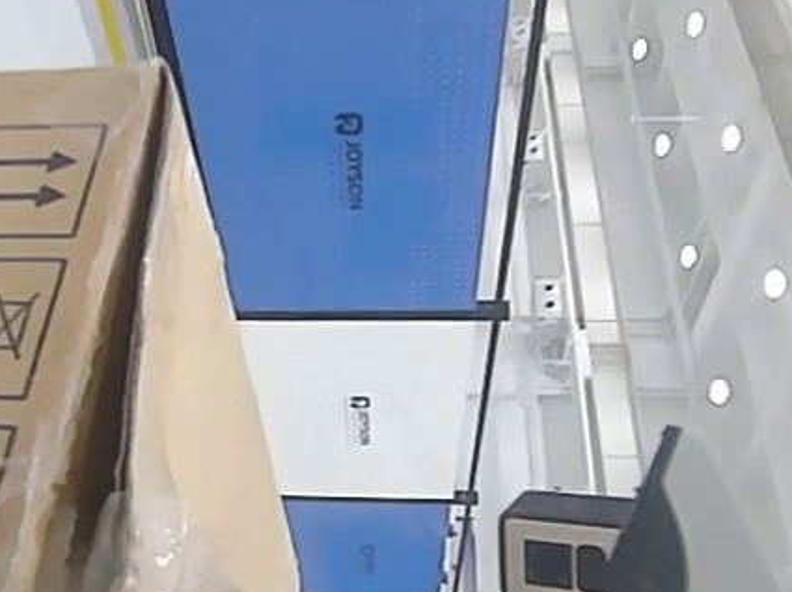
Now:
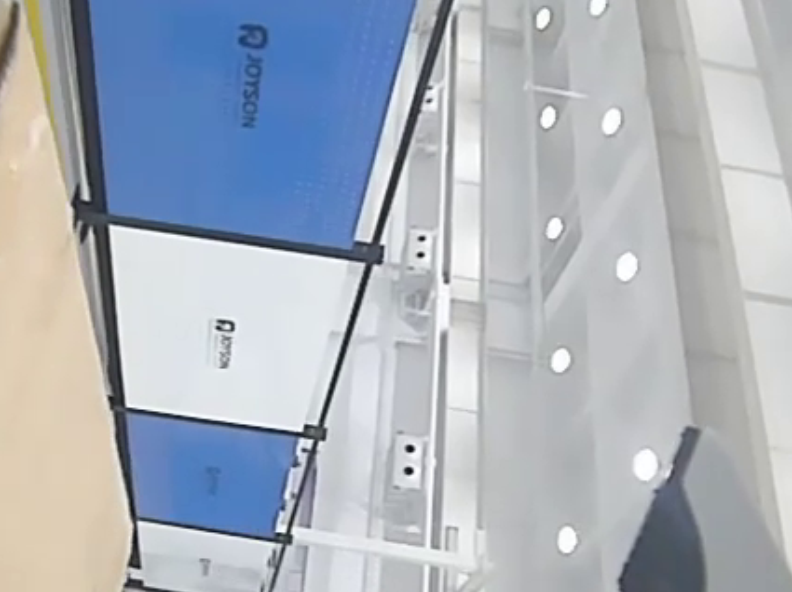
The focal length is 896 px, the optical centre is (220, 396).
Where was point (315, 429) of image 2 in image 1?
[466, 494]
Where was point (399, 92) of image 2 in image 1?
[500, 147]
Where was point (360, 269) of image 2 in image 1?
[487, 327]
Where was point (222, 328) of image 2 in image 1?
[358, 405]
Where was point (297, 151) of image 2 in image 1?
[408, 223]
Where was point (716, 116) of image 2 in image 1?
out of view
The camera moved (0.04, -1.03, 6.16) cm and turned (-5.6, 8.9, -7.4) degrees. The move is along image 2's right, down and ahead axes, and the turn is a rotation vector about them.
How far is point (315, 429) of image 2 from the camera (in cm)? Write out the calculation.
Match in image 1: (466, 494)
Lens distortion: small
With the camera's turn undone = (466, 494) rotated by (5.6, -8.9, 7.4) degrees = (312, 425)
Shift in y = 425 − 429 = -4 px, too small to triangulate
Estimated depth ≈ 442.4 cm
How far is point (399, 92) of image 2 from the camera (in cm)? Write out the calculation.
Match in image 1: (500, 147)
Lens distortion: small
With the camera's turn undone = (500, 147) rotated by (5.6, -8.9, 7.4) degrees = (394, 91)
Shift in x = 394 − 399 = -5 px, too small to triangulate
Estimated depth ≈ 269.5 cm
